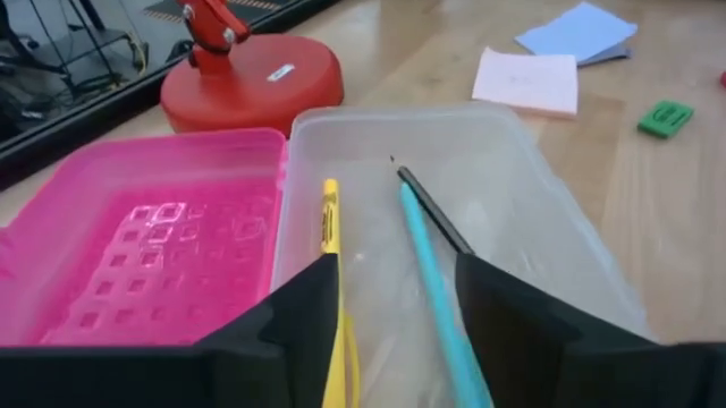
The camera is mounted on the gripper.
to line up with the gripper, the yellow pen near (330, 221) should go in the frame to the right.
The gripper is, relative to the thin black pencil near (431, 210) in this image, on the left.
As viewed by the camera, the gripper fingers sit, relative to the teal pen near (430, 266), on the left.
